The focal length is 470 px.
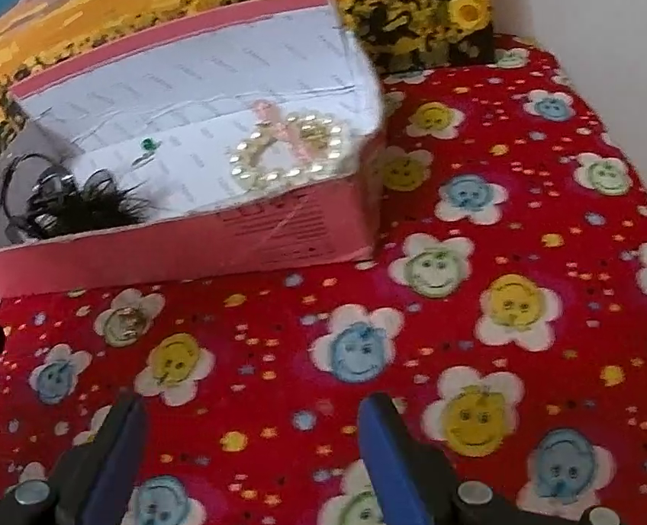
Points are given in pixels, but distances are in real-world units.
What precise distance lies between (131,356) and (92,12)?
273mm

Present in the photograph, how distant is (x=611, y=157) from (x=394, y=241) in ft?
0.497

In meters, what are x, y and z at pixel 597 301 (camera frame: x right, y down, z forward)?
(0.124, 0.016, 0.184)

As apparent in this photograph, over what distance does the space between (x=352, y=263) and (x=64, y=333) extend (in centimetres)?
16.5

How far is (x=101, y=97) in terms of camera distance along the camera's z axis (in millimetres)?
325

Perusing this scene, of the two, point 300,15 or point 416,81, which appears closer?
point 300,15

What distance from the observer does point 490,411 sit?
166 millimetres

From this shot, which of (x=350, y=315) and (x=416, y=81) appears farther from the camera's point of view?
(x=416, y=81)

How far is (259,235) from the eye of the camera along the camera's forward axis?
211 millimetres

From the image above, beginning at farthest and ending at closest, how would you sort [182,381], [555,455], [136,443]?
1. [182,381]
2. [555,455]
3. [136,443]

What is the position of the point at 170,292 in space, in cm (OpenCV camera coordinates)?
(-8.1, 1.6, 23.8)

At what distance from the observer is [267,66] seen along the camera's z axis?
310 mm

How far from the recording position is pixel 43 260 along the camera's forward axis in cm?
22.7

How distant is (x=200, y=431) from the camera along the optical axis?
184 mm

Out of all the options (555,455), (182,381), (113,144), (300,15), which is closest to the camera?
(555,455)

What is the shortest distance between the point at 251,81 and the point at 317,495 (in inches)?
10.94

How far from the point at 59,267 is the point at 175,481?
139 mm

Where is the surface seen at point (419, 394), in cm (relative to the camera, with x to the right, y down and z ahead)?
(3.9, 5.2, 17.8)

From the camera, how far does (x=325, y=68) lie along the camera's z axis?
1.017 ft

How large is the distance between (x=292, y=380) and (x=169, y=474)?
0.066m

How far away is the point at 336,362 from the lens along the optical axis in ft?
0.639

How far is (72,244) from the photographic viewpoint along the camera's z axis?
0.704 ft
